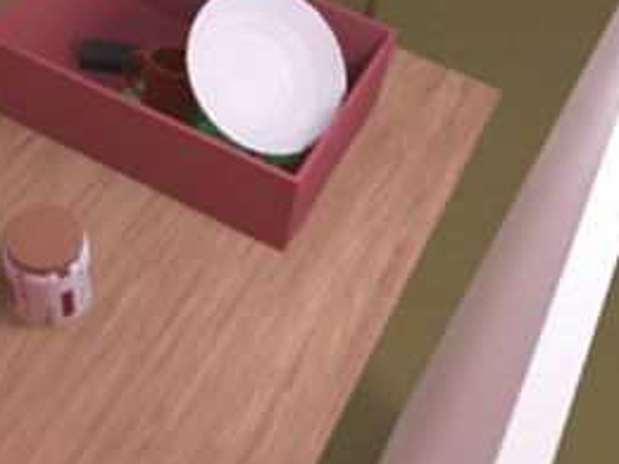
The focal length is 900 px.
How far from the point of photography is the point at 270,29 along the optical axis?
0.993m

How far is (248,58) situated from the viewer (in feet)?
3.241

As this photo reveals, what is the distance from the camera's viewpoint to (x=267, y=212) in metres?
0.921

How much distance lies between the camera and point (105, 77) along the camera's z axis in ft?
3.501

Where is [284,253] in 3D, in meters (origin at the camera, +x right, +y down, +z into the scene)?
(-0.027, 0.022, 0.962)

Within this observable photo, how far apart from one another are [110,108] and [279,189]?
19.6 cm

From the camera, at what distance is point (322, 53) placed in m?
0.996

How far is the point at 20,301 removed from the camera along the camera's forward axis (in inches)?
33.03

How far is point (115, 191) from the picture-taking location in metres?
0.975

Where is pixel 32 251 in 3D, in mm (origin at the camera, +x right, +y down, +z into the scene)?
(-248, 17, 795)

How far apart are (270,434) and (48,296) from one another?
0.240m

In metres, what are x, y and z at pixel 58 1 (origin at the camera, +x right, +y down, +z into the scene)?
(-0.296, -0.272, 1.029)

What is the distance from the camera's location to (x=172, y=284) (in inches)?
36.18

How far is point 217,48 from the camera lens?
38.09 inches
